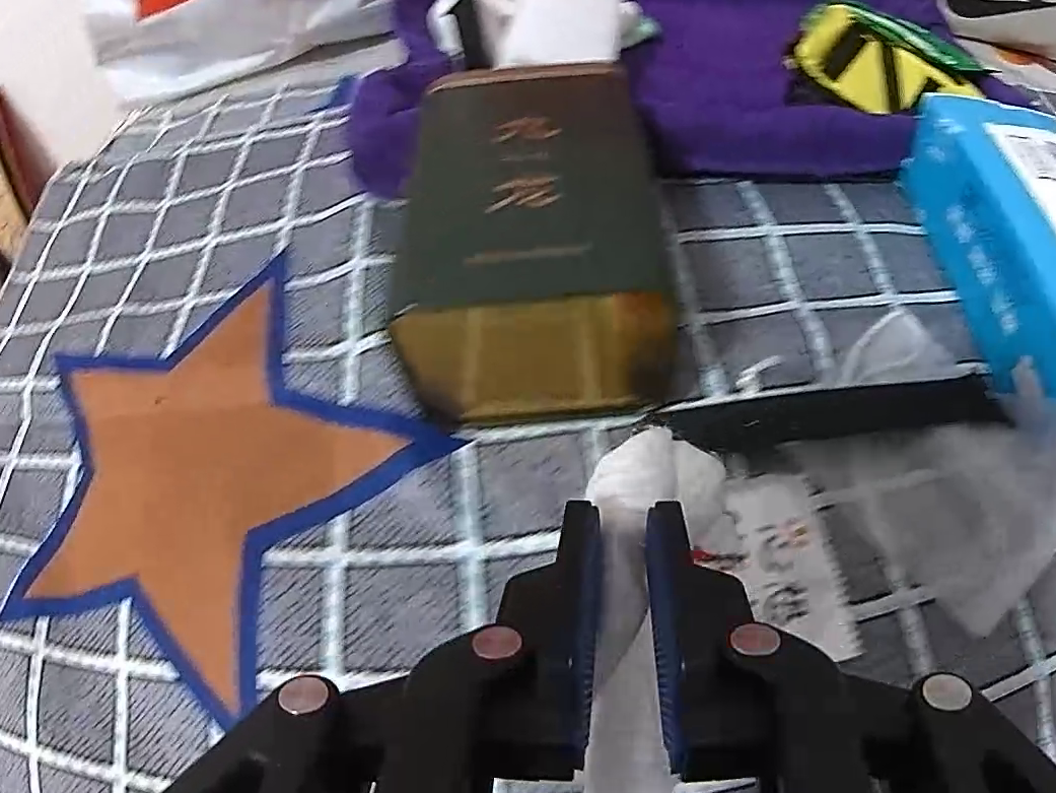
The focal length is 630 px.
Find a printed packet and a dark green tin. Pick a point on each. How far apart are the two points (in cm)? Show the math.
Printed packet: pixel (787, 562), depth ≈ 17.6 cm
Dark green tin: pixel (529, 247), depth ≈ 16.1 cm
Offset across the image ≈ 11.7 cm
Depth offset = 17.6 - 16.1 = 1.5 cm
Straight-line distance = √(offset across the image² + depth offset²) = √(11.7² + 1.5²) = 11.8 cm
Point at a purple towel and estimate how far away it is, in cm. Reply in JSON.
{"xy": [731, 84], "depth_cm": 31.6}
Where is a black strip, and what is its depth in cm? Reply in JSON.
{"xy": [833, 419], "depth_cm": 19.7}
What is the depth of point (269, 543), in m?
0.17
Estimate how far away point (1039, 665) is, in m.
0.15
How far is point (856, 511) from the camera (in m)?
0.19
